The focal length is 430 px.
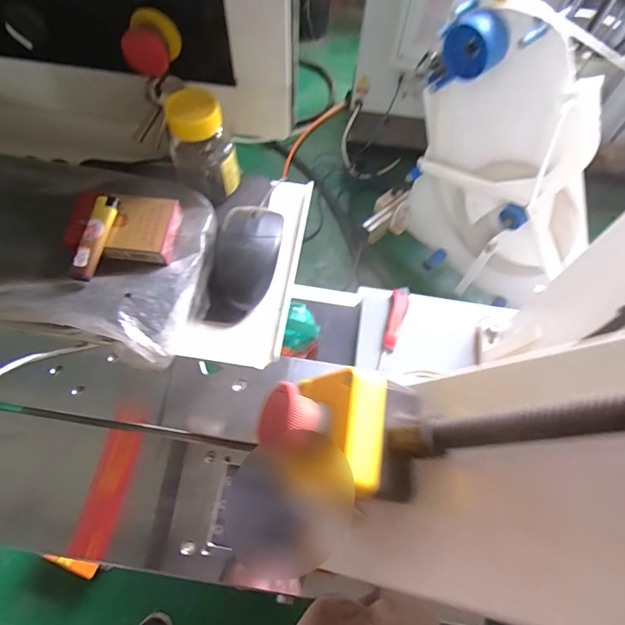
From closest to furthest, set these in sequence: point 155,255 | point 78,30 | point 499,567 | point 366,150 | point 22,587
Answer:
point 499,567
point 155,255
point 78,30
point 22,587
point 366,150

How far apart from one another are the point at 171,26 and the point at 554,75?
99.9cm

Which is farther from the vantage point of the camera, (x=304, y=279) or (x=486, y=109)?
(x=304, y=279)

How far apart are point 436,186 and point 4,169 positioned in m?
1.259

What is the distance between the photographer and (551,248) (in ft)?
3.865

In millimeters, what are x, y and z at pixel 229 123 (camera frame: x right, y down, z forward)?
(-88, -200, 453)

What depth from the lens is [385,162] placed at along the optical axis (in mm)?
1878

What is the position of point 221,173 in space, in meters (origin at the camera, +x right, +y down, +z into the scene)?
(-0.089, -0.136, 0.421)

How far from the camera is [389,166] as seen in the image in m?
1.894

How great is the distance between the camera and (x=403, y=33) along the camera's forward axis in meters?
1.406

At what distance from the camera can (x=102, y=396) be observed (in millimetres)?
544

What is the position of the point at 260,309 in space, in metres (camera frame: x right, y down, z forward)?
(-0.050, -0.002, 0.408)

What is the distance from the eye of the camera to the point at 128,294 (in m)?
0.363

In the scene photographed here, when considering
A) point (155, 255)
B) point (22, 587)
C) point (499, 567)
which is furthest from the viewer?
point (22, 587)

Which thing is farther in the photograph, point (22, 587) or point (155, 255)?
point (22, 587)

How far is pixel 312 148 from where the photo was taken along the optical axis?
1876mm

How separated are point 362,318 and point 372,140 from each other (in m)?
1.099

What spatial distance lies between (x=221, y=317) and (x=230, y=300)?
0.062ft

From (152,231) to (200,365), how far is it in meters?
0.188

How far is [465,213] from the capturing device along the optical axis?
4.531ft

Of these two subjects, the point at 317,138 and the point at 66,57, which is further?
the point at 317,138

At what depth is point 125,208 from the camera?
0.385 meters

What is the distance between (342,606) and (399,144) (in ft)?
5.665
